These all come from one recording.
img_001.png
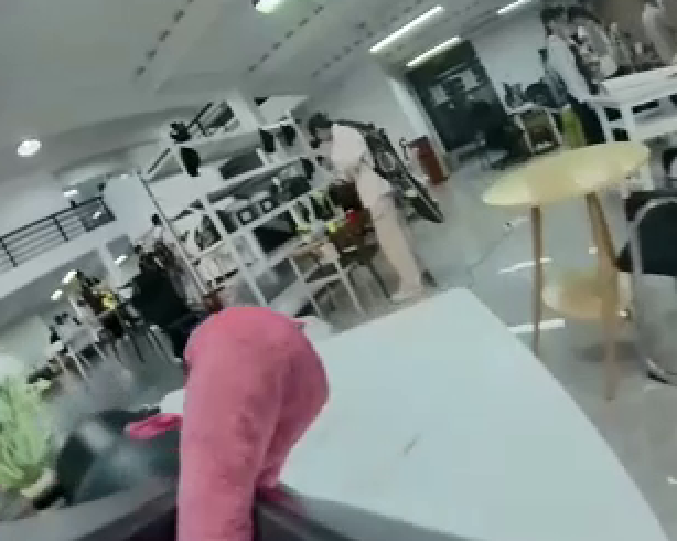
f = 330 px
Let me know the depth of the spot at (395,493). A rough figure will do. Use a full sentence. Looking through the camera, the spot at (395,493) is about 0.3 meters away.
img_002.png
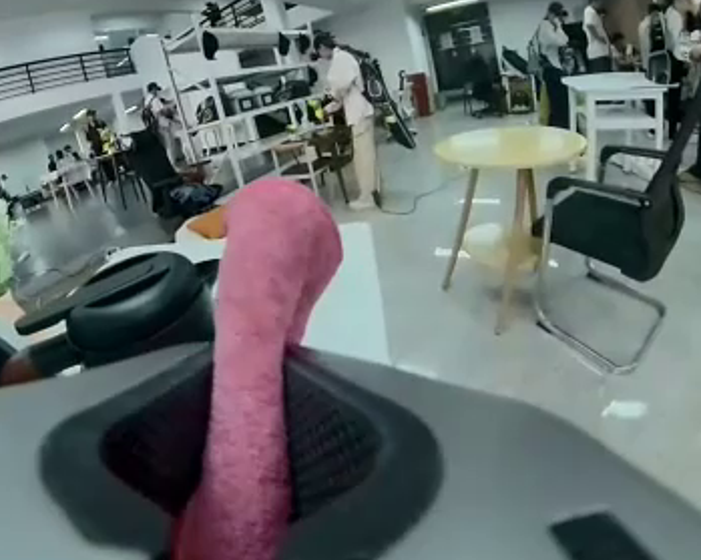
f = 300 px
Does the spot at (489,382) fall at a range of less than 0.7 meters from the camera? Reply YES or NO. NO
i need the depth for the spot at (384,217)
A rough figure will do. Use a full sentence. The z-distance from the camera to the spot at (384,217) is 2.5 meters.
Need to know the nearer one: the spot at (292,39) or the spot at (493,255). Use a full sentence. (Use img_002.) Of the spot at (292,39) and the spot at (493,255), nearest the camera position is the spot at (493,255).
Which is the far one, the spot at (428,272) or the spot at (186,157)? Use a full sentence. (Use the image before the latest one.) As for the spot at (428,272) and the spot at (186,157), the farther away is the spot at (428,272).
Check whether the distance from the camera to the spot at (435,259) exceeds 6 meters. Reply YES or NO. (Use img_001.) NO
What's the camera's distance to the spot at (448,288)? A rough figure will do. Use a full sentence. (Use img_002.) The spot at (448,288) appears at a camera distance of 1.7 meters.
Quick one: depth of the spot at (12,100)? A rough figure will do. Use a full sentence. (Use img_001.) The spot at (12,100) has a depth from the camera of 1.7 meters.
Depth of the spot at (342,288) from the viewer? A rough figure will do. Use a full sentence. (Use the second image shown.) The distance between the lens and the spot at (342,288) is 0.5 meters.
